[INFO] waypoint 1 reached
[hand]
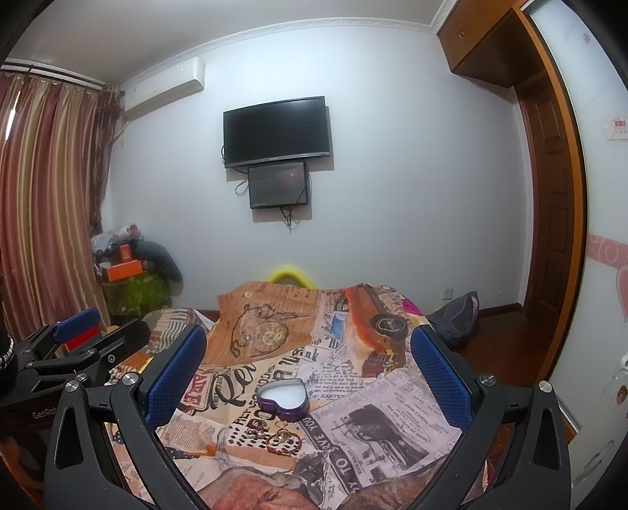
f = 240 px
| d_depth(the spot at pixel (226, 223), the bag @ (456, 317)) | 1.1 ft |
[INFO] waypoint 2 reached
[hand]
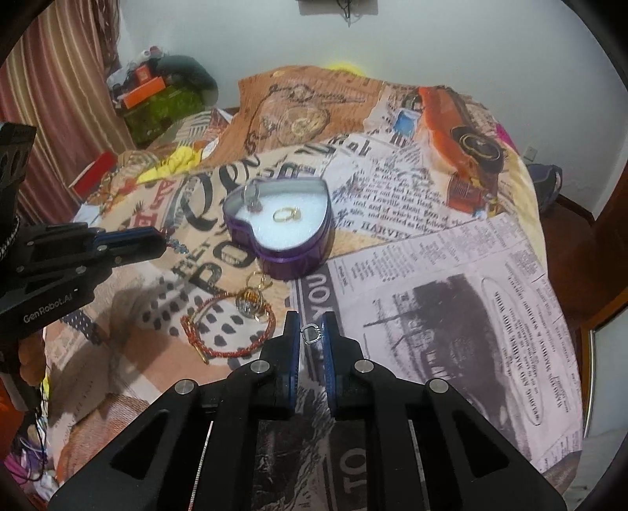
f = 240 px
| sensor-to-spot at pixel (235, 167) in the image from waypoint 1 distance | 5.2 ft |
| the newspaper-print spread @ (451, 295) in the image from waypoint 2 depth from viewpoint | 0.5 ft |
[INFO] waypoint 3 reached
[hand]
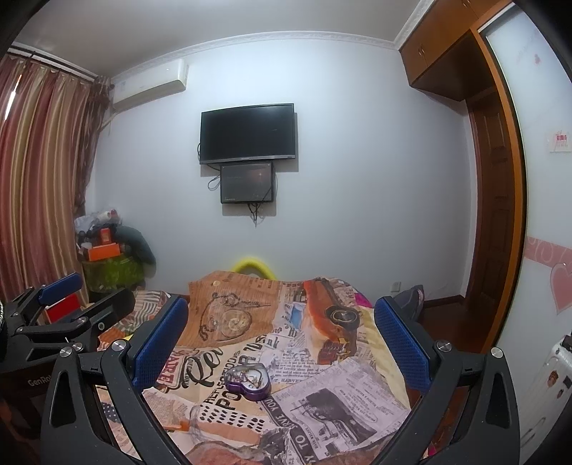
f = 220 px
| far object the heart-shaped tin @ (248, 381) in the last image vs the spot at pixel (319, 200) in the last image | The spot at pixel (319, 200) in the last image |
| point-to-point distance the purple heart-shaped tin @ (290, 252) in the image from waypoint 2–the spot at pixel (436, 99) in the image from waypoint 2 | 2.2 ft |
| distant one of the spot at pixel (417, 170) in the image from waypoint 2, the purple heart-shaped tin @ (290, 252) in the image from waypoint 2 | The spot at pixel (417, 170) in the image from waypoint 2 |
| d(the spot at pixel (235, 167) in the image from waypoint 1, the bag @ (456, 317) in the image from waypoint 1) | 6.0 ft |
